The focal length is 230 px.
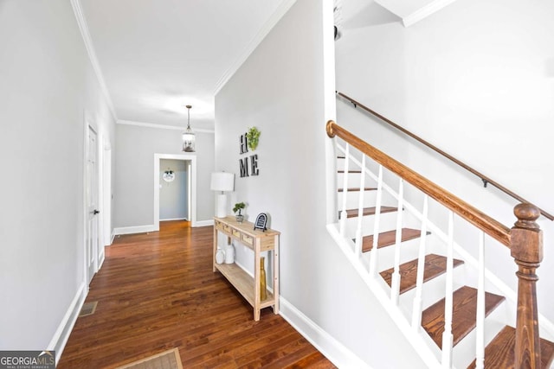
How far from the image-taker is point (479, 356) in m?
1.03

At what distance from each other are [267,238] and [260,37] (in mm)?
2177

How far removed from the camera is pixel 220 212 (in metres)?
3.32

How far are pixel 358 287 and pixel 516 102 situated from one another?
6.00 feet

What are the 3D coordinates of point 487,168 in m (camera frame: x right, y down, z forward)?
(1.72, -0.13, 1.91)

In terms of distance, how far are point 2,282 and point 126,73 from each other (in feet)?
10.7

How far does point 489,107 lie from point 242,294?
2727 millimetres

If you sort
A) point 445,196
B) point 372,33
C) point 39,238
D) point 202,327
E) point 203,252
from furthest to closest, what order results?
point 203,252, point 372,33, point 202,327, point 39,238, point 445,196

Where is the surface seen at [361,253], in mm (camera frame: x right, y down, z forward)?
(561, 460, 1560)

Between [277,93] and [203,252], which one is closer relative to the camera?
[277,93]

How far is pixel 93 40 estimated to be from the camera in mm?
2617

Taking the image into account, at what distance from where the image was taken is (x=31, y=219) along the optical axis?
1.36 m

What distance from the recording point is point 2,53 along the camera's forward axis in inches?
42.2

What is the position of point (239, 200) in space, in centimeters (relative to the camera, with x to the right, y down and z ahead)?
(-52, 23, 327)

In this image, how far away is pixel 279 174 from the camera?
2.34 m

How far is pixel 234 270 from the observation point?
296cm

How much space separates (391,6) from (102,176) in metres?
4.65

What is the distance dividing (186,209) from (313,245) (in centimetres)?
738

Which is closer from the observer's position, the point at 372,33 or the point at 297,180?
the point at 297,180

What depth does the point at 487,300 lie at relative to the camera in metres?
1.68

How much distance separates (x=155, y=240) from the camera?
5.07 meters

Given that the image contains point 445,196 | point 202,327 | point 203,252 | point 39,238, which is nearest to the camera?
point 445,196

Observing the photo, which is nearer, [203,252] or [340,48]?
[340,48]
